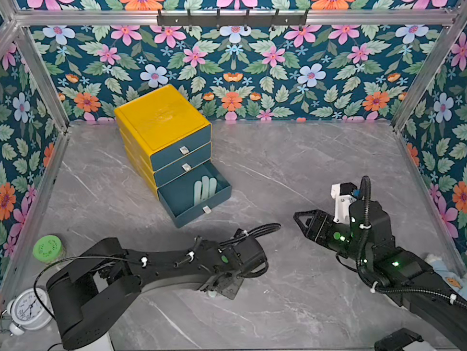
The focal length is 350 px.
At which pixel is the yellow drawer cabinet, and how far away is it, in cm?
(154, 120), 93.8 cm
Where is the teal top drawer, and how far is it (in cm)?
(180, 149), 90.5 cm
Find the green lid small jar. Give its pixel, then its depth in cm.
(49, 248), 88.5 cm
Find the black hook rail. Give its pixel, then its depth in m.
(189, 20), 0.930 m
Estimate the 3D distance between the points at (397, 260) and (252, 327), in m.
0.378
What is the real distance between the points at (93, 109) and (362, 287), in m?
0.988
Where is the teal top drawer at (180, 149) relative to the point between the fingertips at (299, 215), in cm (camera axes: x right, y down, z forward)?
-28.8, -15.7, 8.1
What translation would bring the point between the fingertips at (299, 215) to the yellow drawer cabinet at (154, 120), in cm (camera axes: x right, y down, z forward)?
-35.9, -23.3, 11.4
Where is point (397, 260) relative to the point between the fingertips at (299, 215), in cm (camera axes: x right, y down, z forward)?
11.4, 3.9, -22.1
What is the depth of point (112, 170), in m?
1.100
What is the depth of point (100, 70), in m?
1.097
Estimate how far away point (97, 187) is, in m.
1.056
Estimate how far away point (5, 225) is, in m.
0.943
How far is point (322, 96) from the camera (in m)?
1.190
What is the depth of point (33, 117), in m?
1.091
